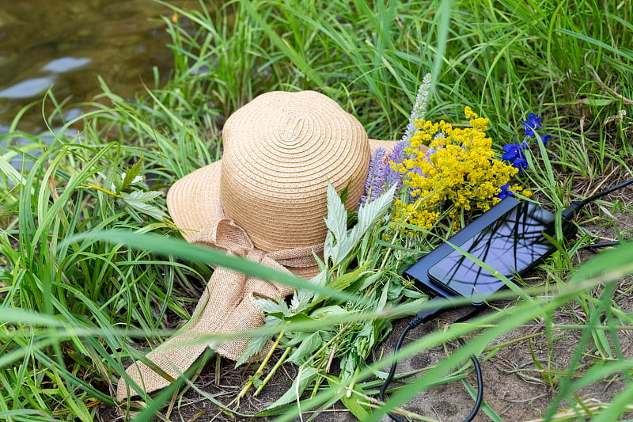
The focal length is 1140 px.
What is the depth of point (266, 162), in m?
1.30
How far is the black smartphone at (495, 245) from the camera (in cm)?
125.1
